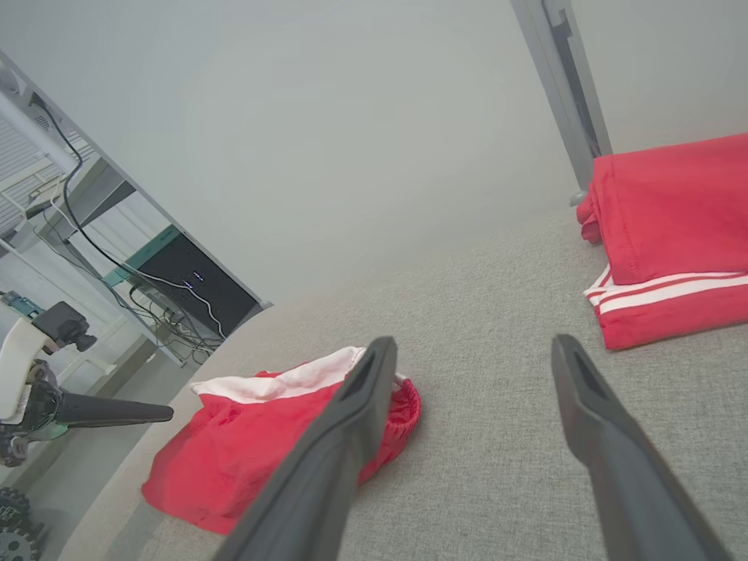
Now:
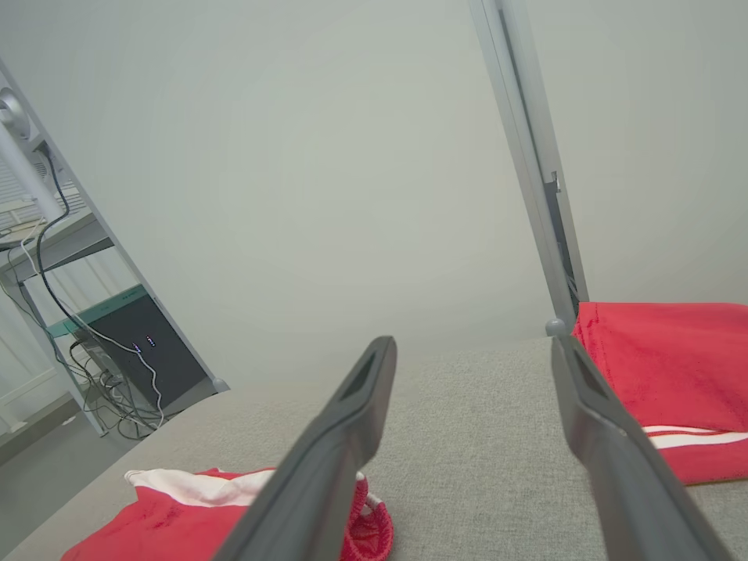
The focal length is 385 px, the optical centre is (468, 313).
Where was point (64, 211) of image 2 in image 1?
[78, 162]
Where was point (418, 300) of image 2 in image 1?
[434, 193]
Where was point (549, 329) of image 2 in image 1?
[574, 204]
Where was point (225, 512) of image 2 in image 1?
[276, 404]
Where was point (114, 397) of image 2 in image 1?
[183, 332]
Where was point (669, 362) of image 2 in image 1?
[691, 207]
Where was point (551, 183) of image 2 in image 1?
[560, 26]
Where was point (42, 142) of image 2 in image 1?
[34, 94]
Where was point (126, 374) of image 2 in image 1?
[184, 309]
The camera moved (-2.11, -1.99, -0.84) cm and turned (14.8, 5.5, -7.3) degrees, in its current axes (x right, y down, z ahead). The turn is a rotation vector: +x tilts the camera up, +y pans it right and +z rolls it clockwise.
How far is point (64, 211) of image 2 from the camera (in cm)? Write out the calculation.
Same point in image 1: (78, 162)
Lens distortion: too large to triangulate
Estimated depth: about 97.5 cm
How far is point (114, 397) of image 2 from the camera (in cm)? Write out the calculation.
Same point in image 1: (183, 332)
Lens distortion: too large to triangulate
Estimated depth: about 143.7 cm
